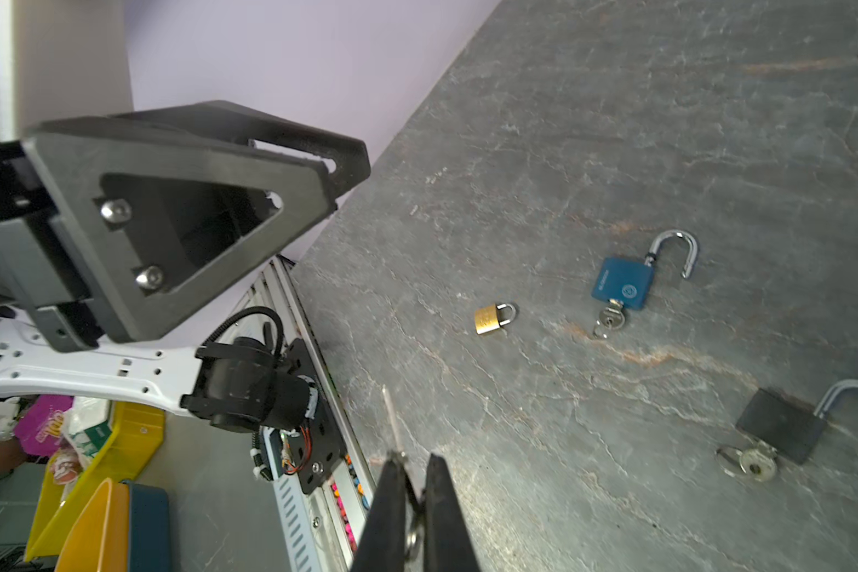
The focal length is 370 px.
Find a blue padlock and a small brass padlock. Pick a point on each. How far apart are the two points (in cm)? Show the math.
Blue padlock: at (622, 282), depth: about 30.5 cm
Small brass padlock: at (487, 316), depth: about 37.3 cm
Offset in the image plane: about 10.3 cm
Depth offset = 37.3 - 30.5 = 6.8 cm
Straight-line distance = sqrt(offset in the image plane^2 + depth offset^2) = sqrt(10.3^2 + 6.8^2) = 12.3 cm
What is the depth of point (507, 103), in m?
0.500
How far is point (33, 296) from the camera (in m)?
0.115
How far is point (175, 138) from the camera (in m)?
0.110
